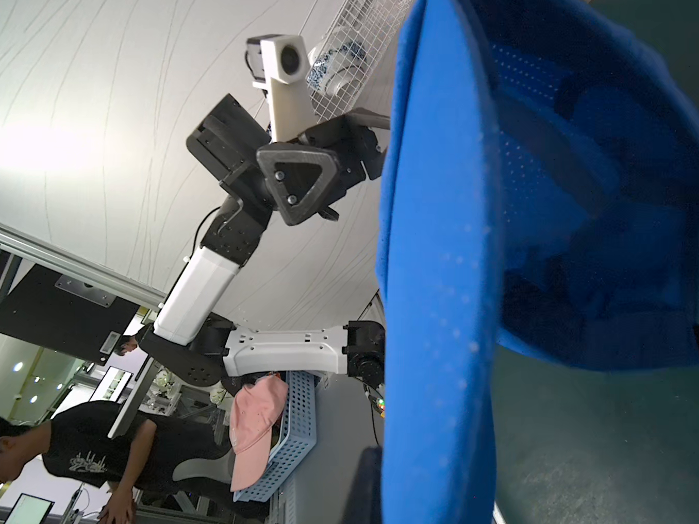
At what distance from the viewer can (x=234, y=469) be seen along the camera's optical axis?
33.18 inches

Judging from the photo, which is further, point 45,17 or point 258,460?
point 258,460

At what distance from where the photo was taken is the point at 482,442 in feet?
0.24

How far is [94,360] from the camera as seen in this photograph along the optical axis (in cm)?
84.8

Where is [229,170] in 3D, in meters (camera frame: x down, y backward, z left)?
(-0.097, -0.412, 0.133)

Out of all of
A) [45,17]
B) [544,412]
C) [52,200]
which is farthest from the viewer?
[52,200]

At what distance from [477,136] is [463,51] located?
0.063 feet

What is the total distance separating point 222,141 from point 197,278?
0.18 meters

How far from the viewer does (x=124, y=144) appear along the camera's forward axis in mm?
691

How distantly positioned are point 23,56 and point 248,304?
560 mm

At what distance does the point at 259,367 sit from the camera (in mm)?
568

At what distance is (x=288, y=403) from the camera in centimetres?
89.1

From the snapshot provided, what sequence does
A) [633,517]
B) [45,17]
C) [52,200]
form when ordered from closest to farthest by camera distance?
[633,517] → [45,17] → [52,200]

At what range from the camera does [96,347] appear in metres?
0.85

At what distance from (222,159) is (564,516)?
20.02 inches

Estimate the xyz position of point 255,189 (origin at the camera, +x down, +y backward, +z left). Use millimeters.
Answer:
(-77, -411, 104)

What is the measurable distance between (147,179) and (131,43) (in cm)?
21.2

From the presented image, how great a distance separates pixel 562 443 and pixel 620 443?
5.9cm

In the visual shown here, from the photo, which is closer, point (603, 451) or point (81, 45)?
point (603, 451)

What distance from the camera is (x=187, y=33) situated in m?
0.64

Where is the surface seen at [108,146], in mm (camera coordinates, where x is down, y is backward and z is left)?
(-196, -689, 435)

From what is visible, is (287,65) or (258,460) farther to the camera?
(258,460)

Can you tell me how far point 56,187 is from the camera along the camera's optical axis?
70.5 cm
